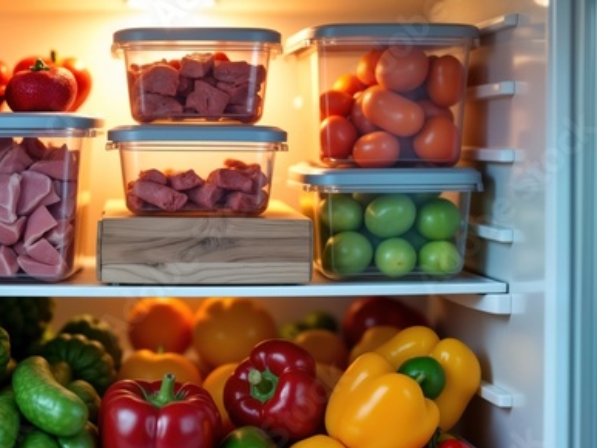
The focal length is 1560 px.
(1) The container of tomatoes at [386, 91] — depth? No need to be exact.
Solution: 119 cm
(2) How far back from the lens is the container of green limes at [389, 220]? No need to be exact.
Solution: 119 cm
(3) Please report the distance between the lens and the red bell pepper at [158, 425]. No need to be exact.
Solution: 115 cm
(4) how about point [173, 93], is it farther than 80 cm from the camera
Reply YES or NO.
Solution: YES
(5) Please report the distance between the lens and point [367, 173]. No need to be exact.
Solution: 119 cm
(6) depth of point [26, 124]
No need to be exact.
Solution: 117 cm
